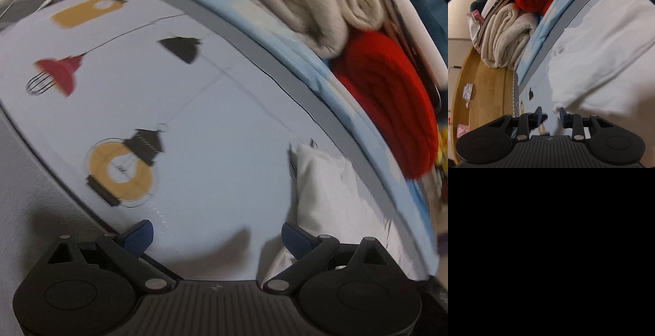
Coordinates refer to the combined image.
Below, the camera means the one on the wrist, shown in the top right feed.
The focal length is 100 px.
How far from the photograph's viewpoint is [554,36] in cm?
32.6

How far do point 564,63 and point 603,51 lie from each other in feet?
0.395

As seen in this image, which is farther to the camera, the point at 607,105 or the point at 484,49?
the point at 484,49

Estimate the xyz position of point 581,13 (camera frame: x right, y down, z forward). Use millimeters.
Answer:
(86, -207, 203)

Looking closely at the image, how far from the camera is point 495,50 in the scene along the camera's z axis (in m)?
0.650

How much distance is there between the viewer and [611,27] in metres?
0.126

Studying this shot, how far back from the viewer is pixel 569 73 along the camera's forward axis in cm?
23.2

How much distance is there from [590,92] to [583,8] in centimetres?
23.5

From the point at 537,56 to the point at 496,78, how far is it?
1.875 feet

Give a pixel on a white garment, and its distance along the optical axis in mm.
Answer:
(596, 62), 163 mm

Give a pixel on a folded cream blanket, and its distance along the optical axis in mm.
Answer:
(506,37), 523 mm

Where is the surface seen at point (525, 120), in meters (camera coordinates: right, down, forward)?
(-0.023, 0.031, 0.083)

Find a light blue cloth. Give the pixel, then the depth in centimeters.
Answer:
(541, 33), 40.3 centimeters

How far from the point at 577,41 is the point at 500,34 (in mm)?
607

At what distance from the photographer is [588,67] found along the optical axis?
181 millimetres

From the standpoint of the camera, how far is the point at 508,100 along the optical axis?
79.3cm

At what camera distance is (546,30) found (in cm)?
37.4

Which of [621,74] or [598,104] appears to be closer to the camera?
[621,74]

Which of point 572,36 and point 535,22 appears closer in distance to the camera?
point 572,36

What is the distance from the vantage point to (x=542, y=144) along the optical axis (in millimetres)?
52
